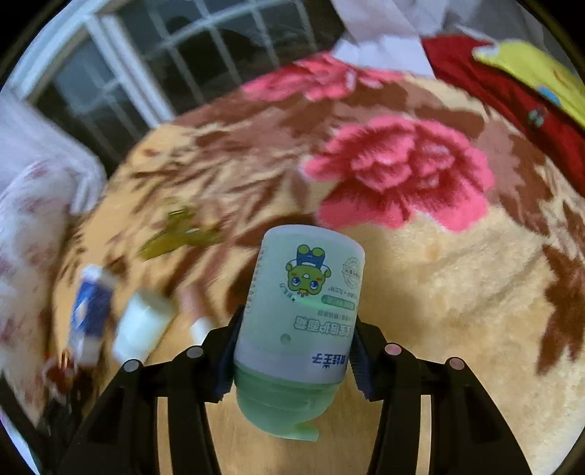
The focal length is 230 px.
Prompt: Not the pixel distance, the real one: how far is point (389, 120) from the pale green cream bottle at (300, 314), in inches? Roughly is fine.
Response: 10 in.

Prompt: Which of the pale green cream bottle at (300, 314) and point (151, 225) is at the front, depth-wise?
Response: The pale green cream bottle at (300, 314).

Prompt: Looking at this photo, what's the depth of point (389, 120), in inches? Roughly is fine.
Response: 9 in.

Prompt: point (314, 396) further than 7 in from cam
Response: Nope.

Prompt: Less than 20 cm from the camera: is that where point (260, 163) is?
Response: Nope.

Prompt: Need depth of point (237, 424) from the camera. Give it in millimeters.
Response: 112 mm.

